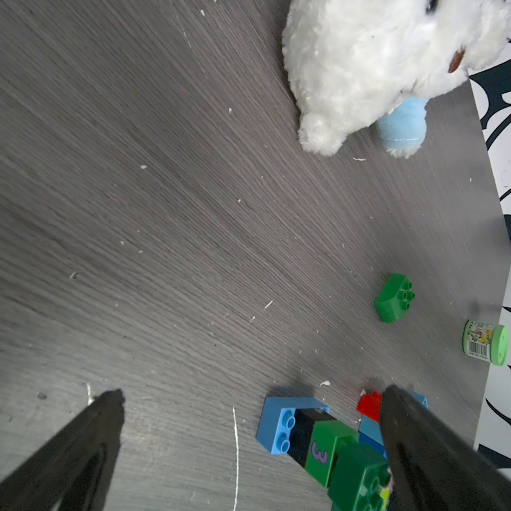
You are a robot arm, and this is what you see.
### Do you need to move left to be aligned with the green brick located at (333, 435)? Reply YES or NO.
NO

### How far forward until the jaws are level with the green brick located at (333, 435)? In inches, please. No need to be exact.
2 in

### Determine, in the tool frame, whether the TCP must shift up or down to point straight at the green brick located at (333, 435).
down

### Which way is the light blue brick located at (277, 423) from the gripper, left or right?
right

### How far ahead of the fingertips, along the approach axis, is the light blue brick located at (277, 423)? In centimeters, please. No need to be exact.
7 cm

